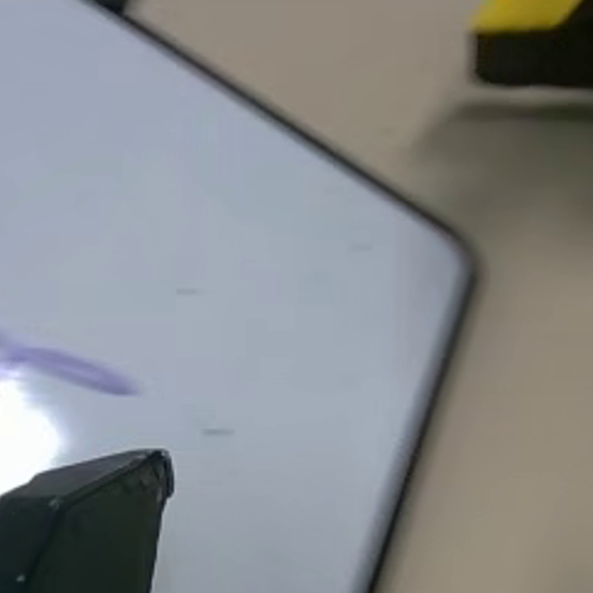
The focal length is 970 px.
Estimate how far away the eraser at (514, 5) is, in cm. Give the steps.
Actual size ≈ 3.1 cm
Edge pixels: (480, 8), (577, 2)
Size in pixels = sqrt((577 - 480)^2 + (8 - 2)^2) = 97 px
Depth = focal length * actual size / size in pixels = 970 * 3.1 / 97 = 31.0 cm
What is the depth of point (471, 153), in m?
0.317
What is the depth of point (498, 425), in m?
0.224
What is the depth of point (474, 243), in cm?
27.9
